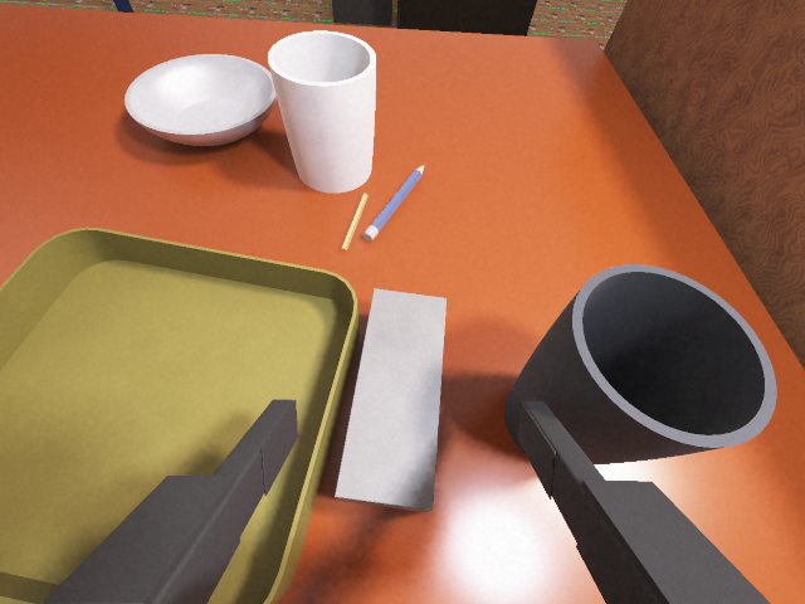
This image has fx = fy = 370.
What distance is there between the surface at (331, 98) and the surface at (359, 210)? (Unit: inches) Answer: 3.8
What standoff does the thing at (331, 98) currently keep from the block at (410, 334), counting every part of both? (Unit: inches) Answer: 5.4
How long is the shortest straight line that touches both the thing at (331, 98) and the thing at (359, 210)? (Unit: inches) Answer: 0.5
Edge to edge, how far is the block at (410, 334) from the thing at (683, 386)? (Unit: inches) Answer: 1.8
